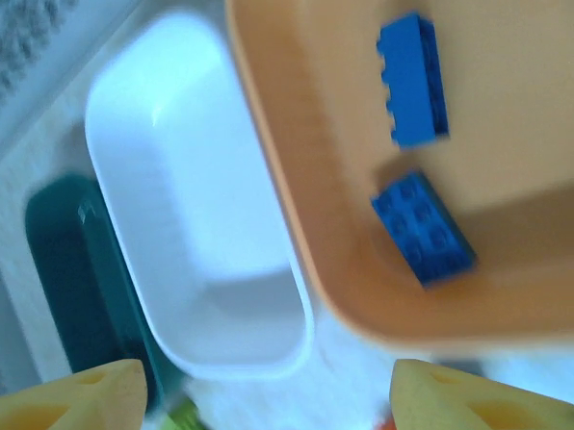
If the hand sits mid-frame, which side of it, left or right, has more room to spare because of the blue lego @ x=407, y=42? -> Left
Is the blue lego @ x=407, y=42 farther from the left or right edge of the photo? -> Left
